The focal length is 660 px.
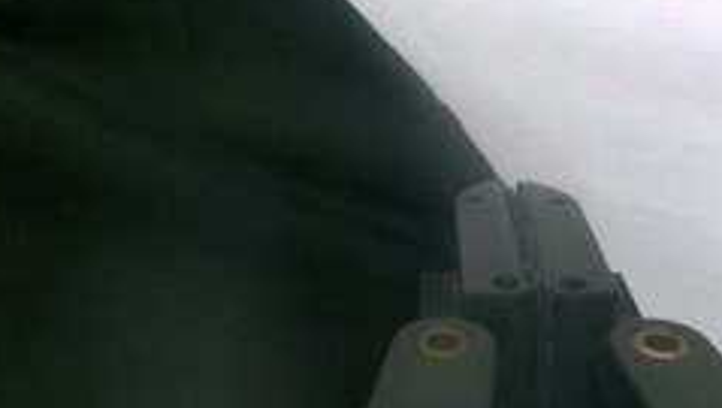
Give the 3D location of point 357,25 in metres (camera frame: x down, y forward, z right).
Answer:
(-0.043, 0.160, 0.000)

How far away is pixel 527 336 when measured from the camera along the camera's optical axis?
0.08 metres

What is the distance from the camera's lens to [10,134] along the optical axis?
0.506 ft

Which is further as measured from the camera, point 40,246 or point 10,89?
point 10,89

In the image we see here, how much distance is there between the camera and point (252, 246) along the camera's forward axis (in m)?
0.13

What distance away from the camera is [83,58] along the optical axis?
16.9 cm

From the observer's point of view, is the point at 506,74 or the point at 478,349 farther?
the point at 506,74

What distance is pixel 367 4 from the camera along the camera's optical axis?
16.8 centimetres

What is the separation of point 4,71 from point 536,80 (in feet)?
0.42

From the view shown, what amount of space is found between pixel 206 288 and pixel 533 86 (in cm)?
8.4

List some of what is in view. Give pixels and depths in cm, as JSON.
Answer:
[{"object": "cloth", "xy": [40, 210], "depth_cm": 14.2}]

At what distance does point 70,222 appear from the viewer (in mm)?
139

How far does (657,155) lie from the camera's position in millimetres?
136

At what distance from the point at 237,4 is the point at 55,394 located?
10.1 centimetres

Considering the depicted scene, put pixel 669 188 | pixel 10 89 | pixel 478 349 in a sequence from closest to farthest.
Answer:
1. pixel 478 349
2. pixel 669 188
3. pixel 10 89

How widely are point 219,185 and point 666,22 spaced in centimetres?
11.2

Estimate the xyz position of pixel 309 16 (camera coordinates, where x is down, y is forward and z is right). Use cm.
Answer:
(-4.6, 16.3, -1.2)

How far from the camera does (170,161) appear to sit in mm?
145
